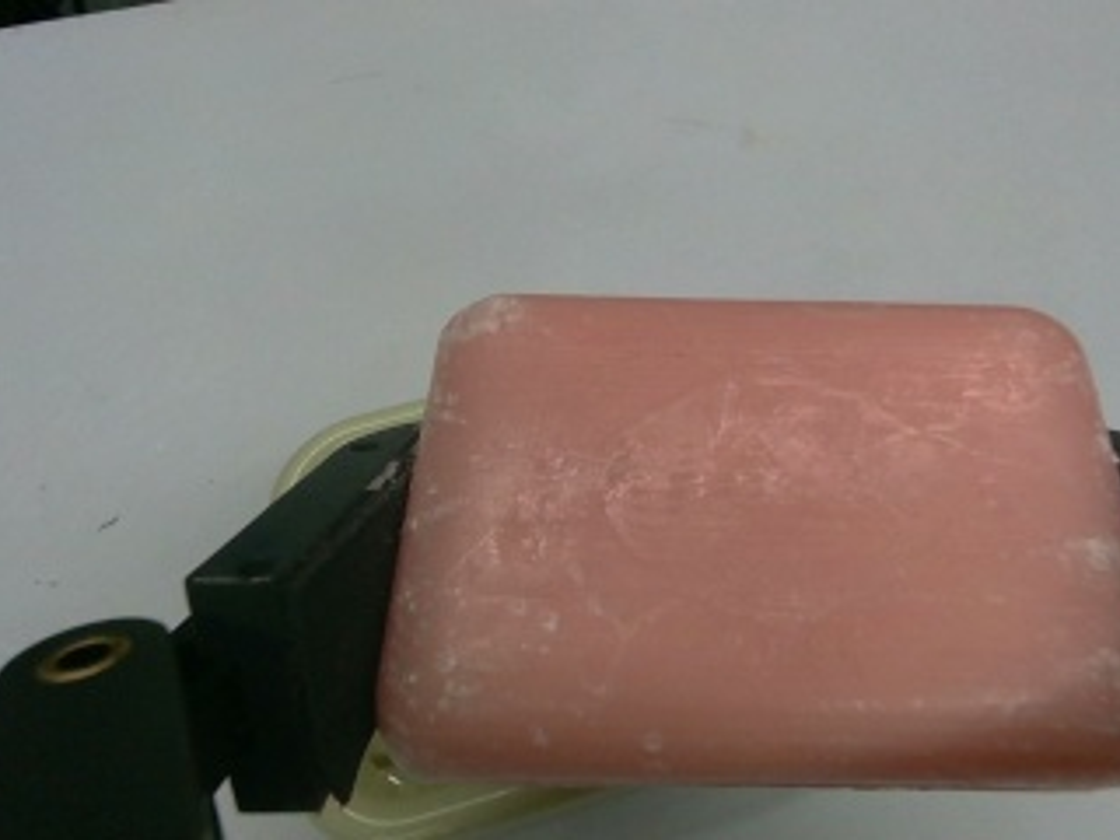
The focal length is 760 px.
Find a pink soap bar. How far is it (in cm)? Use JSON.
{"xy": [771, 568], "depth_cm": 6.9}
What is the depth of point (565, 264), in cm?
22.2
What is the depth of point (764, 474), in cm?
7.2
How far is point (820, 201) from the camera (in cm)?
23.9
